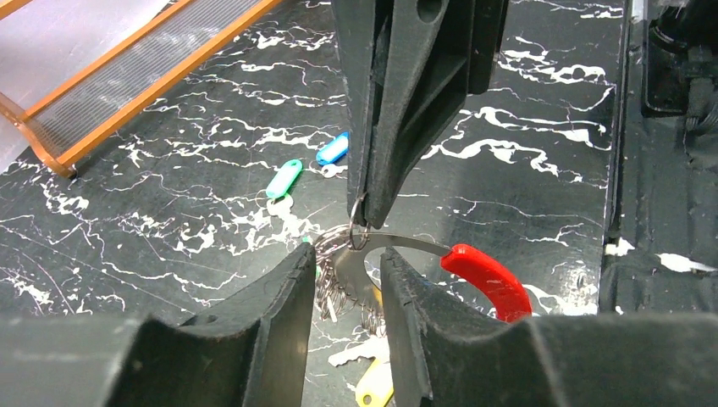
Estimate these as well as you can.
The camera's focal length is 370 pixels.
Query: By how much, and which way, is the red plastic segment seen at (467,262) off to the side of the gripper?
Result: right 50 millimetres
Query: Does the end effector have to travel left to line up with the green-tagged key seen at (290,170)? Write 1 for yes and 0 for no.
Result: 1
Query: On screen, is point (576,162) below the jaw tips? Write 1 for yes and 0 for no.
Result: 0
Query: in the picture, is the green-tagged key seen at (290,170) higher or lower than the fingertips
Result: higher
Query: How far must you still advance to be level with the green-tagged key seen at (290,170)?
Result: 176 millimetres
